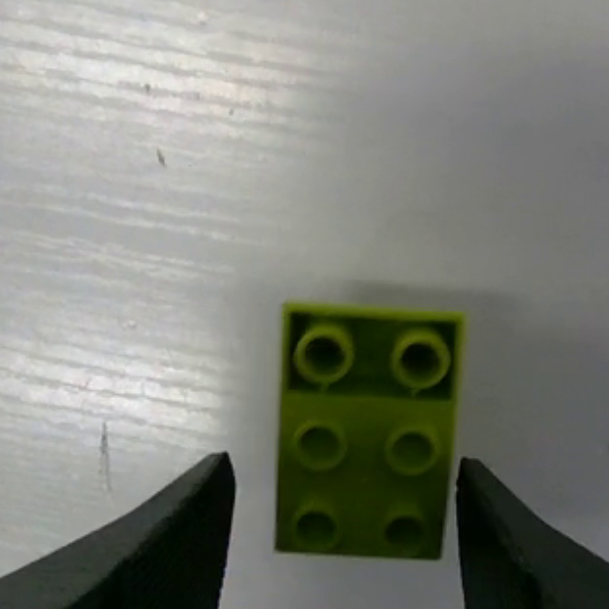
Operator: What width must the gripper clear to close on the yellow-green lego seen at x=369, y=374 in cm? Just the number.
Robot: 3.0
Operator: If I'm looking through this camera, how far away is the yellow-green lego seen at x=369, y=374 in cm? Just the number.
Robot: 13.2
